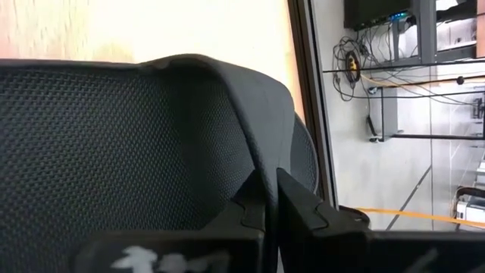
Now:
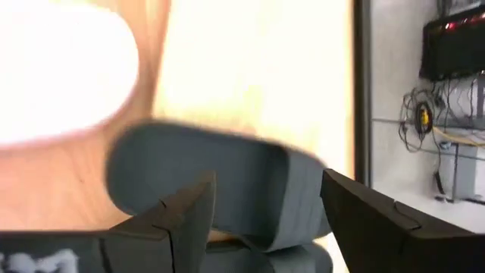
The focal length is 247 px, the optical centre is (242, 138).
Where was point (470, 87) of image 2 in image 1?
[387, 32]
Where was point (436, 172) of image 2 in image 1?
[368, 116]
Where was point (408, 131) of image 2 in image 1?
[341, 81]
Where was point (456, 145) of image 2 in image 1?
[381, 88]
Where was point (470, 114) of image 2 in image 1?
[389, 58]
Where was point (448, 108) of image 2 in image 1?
[371, 55]
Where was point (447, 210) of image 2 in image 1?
[380, 148]
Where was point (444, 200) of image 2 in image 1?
[376, 140]
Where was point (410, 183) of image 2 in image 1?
[348, 130]
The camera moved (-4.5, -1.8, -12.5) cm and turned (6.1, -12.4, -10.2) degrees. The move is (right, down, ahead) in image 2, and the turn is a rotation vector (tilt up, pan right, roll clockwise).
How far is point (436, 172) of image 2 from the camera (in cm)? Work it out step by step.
In image 1: (368, 116)
Lens distortion: small
Without the rotation = (368, 116) rotated by (-6.1, 12.4, 10.2) degrees = (445, 172)
Shift in x = 445 - 436 = 9 px, too small to triangulate
Estimated depth ≈ 217.7 cm
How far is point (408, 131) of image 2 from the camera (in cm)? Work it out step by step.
In image 1: (341, 81)
Lens distortion: small
Without the rotation = (341, 81) rotated by (-6.1, 12.4, 10.2) degrees = (415, 128)
Shift in x = 415 - 408 = 7 px, too small to triangulate
Estimated depth ≈ 195.5 cm
